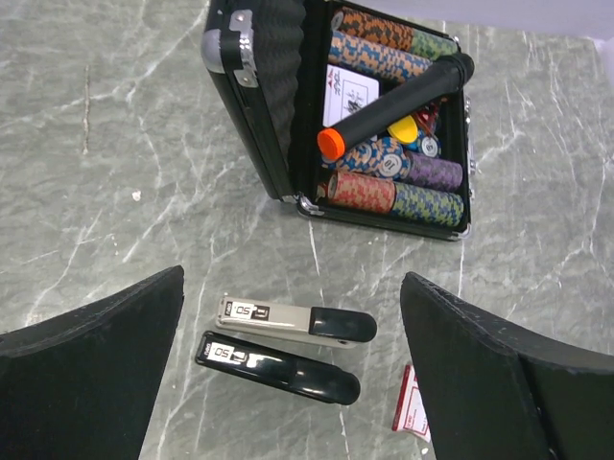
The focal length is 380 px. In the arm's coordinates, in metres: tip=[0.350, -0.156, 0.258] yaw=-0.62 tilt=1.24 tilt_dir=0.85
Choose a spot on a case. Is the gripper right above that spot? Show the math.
Case: pixel (240, 57)
Spot straight below the gripper: (230, 325)
Gap right in the image ≈ -0.027 m (as if seen from straight overhead; perspective puts the point's pixel right of the landing spot)
Gap up in the image ≈ 0.118 m
Image right, in the arm's axes = (cos(yaw), sin(yaw)) = (cos(-0.62), sin(-0.62)) = (0.814, -0.581)
Image up, in the arm's axes = (-sin(yaw), cos(yaw)) = (0.581, 0.814)
Move = gap right * image right + gap up * image up = -0.027 * (0.814, -0.581) + 0.118 * (0.581, 0.814) = (0.047, 0.112) m
Target = tip + move = (0.350, -0.156) + (0.047, 0.112) = (0.397, -0.044) m
Distance to move = sqrt(0.047^2 + 0.112^2) = 0.121 m
Lined up (within 0.02 m)? 0.121 >= 0.02, so no
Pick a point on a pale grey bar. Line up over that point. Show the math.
Pale grey bar: pixel (293, 321)
Spot straight below the gripper: (230, 325)
Gap right in the image ≈ 0.054 m
Gap up in the image ≈ 0.004 m
Image right, in the arm's axes = (cos(yaw), sin(yaw)) = (cos(-0.62), sin(-0.62)) = (0.814, -0.581)
Image up, in the arm's axes = (-sin(yaw), cos(yaw)) = (0.581, 0.814)
Move = gap right * image right + gap up * image up = 0.054 * (0.814, -0.581) + 0.004 * (0.581, 0.814) = (0.046, -0.028) m
Target = tip + move = (0.350, -0.156) + (0.046, -0.028) = (0.396, -0.184) m
Distance to move = sqrt(0.046^2 + (-0.028)^2) = 0.054 m
Lined up before moving (within 0.02 m)? 0.054 >= 0.02, so no
